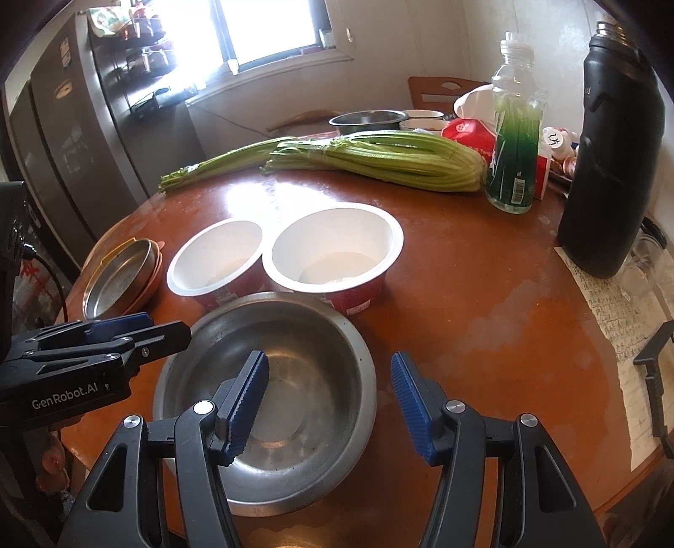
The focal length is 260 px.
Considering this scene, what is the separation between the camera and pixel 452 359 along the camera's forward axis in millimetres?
168

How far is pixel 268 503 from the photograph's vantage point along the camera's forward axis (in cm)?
8.9

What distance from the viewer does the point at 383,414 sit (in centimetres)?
15.2

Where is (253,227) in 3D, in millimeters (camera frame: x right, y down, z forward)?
(-77, -60, 242)

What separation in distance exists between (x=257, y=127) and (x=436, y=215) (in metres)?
1.289

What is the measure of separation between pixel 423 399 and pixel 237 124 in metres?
1.513

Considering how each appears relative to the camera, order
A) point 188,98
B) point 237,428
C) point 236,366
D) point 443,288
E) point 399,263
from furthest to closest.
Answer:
1. point 188,98
2. point 399,263
3. point 443,288
4. point 236,366
5. point 237,428

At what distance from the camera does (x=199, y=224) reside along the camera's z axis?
384 millimetres

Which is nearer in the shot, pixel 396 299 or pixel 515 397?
pixel 515 397

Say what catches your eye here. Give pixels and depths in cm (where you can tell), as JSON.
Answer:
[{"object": "green-filled plastic bottle", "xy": [514, 139], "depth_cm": 20.0}, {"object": "steel bowl", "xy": [295, 380], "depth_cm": 17.7}, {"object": "tall black flask", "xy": [611, 148]}, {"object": "round red-brown desk", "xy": [485, 295], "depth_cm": 19.7}]

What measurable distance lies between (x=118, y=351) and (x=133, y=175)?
3.501 feet

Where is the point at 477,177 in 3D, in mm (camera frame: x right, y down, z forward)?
(182, -139, 269)

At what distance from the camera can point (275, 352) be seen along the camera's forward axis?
0.184 meters

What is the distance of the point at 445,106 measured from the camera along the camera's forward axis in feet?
2.787

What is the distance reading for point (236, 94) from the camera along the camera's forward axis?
101.3 centimetres

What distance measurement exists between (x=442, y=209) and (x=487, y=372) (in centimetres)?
20.8

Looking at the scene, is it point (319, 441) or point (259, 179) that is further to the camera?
point (259, 179)

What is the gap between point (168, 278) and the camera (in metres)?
0.205
